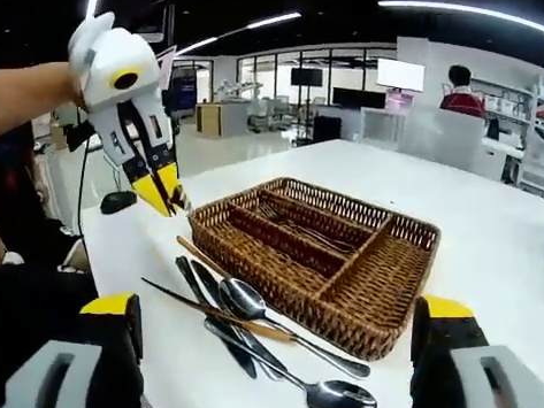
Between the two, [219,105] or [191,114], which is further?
[191,114]

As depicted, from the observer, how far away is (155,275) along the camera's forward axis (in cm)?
31.9

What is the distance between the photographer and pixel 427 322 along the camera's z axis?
0.248ft

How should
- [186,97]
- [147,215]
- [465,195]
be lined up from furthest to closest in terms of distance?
[186,97] > [465,195] > [147,215]

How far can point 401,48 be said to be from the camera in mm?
3856

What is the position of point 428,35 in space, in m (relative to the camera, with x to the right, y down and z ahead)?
(3.190, -3.381, 3.249)

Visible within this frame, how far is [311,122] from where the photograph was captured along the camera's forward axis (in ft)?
16.128

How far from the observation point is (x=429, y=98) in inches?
149.52

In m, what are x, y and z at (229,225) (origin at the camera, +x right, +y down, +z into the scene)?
(-0.077, 0.040, 0.438)

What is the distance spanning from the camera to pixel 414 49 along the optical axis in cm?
366.8

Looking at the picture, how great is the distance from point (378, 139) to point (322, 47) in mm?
4253

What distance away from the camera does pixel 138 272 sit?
0.319 m

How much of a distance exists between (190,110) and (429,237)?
248.72 inches

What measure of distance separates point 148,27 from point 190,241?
555.2cm

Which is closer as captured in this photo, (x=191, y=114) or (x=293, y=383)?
(x=293, y=383)

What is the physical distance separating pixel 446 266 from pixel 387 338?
23.6cm

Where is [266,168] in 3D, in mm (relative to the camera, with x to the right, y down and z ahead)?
(-18, -113, 763)

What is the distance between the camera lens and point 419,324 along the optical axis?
84mm

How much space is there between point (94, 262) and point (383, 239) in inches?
19.43

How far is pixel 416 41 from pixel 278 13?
2.941 metres

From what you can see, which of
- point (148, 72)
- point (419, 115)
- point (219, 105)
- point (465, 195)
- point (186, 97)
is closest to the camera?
point (148, 72)

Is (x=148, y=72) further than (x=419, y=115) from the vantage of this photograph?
No

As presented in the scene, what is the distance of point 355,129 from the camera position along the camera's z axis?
4118 millimetres
